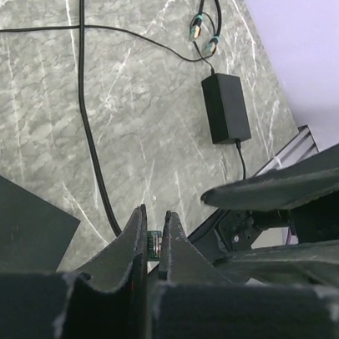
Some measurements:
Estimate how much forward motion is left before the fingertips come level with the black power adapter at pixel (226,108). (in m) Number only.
0.321

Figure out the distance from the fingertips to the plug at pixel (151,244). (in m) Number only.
0.047

